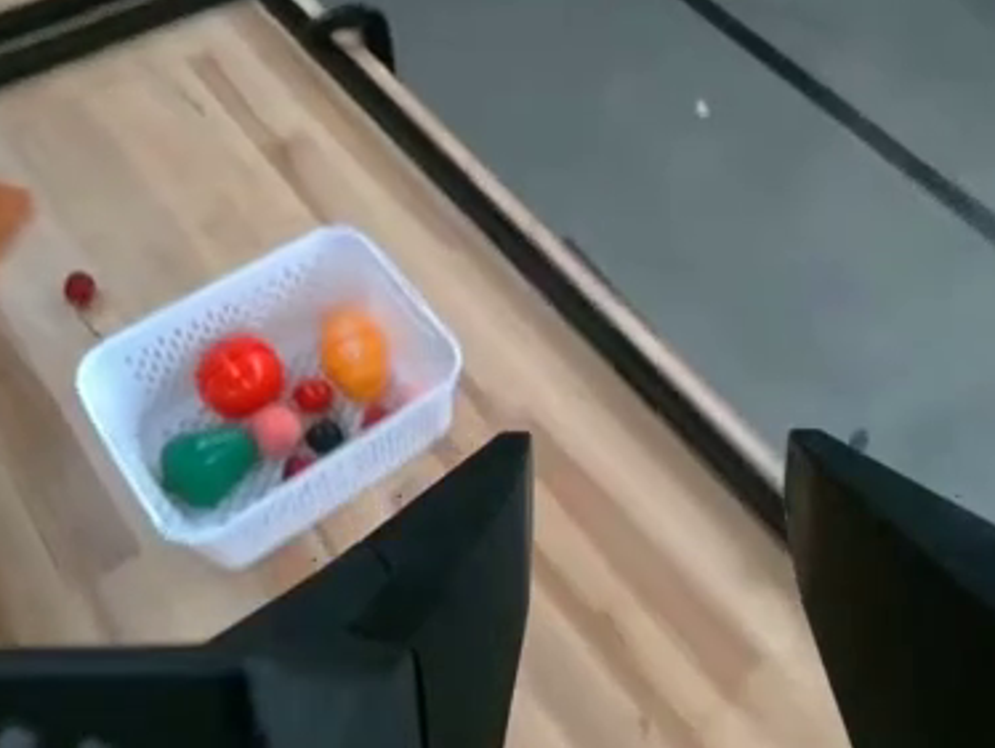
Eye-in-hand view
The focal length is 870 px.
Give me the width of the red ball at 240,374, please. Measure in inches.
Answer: Approximately 2.1in.
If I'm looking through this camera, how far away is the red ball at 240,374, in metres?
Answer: Approximately 0.554m.
